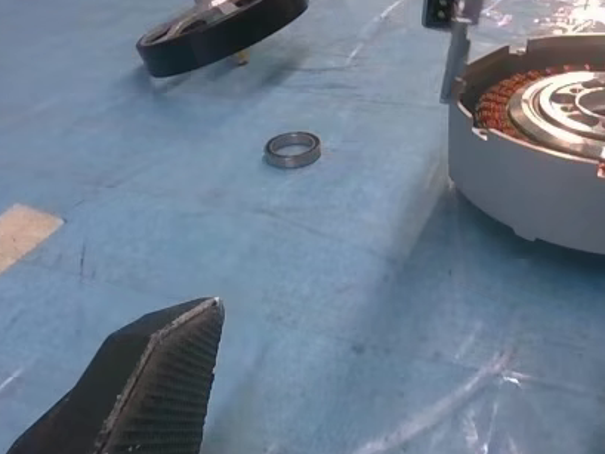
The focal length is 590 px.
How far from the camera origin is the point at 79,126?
245 millimetres

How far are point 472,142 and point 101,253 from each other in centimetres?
10.7

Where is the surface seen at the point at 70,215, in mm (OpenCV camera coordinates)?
(-72, -3, 190)

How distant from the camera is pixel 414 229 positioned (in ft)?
0.548

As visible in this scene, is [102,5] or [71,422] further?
[102,5]

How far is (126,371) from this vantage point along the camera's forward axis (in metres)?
0.074

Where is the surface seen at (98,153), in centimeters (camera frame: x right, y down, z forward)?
(-7.4, -2.7, 22.3)

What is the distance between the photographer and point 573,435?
10.9 centimetres

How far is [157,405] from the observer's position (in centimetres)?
7.6

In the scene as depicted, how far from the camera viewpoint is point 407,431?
0.114 m

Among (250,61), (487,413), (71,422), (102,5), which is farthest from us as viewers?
(102,5)

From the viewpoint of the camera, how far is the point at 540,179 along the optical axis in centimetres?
13.4

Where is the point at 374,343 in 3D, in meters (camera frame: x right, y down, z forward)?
(0.017, 0.027, 0.133)

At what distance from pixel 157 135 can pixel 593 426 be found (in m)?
0.183

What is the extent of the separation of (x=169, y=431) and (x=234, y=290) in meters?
0.073

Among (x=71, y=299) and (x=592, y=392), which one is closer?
(x=592, y=392)

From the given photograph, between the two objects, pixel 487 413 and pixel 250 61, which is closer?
pixel 487 413

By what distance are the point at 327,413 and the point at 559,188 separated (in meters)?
0.074

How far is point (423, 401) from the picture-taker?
11.9 centimetres

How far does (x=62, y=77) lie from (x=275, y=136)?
134 mm

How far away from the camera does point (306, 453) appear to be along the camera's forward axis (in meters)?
0.112

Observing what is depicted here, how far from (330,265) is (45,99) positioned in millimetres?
181

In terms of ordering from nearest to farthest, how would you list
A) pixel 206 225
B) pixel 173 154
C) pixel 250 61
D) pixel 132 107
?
1. pixel 206 225
2. pixel 173 154
3. pixel 132 107
4. pixel 250 61
